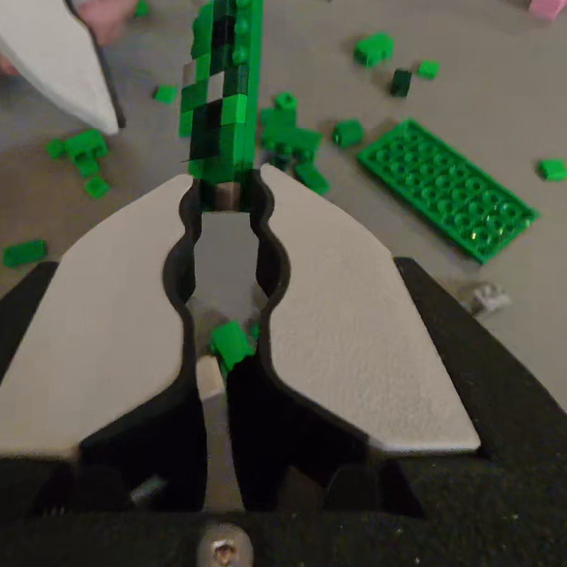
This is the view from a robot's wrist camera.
For this photo, is the spot at pixel (93, 10) or the spot at pixel (104, 86) closer to the camera? Reply in plain English.
Weighing the spot at pixel (93, 10) against the spot at pixel (104, 86) for camera distance, the nearer is the spot at pixel (104, 86).
Tell me the distance between the spot at pixel (301, 90) and the spot at pixel (98, 296). (Unit: centimetres) Reply in plain English.
The direct distance between the spot at pixel (301, 90) and the spot at pixel (98, 296) works out to 17.7 cm.
If you measured straight from the spot at pixel (104, 86) to the spot at pixel (127, 95) with a ruler, what would you get, in centimetres? Reply in plain English.
Measured in 3D, the distance from the spot at pixel (104, 86) to the spot at pixel (127, 95) is 12.0 cm.
